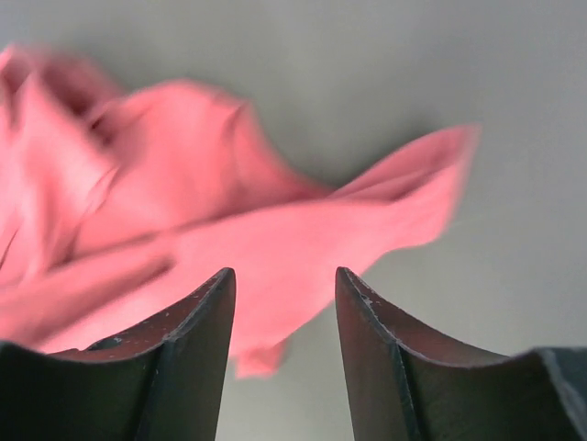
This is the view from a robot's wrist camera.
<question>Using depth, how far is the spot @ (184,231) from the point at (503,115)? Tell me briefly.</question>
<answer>24.6 cm or so.</answer>
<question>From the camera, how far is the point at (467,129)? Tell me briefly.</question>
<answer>The point at (467,129) sits about 25.2 cm away.</answer>
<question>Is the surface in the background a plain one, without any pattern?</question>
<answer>Yes, the background surface is plain.</answer>
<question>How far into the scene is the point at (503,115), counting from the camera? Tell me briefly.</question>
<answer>Estimated at 24.6 cm.</answer>
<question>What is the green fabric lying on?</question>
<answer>The fabric is pink, not green, and it is lying on a plain grey surface.</answer>
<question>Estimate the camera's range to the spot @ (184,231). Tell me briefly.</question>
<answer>Estimated at 28.0 cm.</answer>
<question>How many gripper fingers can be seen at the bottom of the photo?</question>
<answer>Two gripper fingers can be seen.</answer>
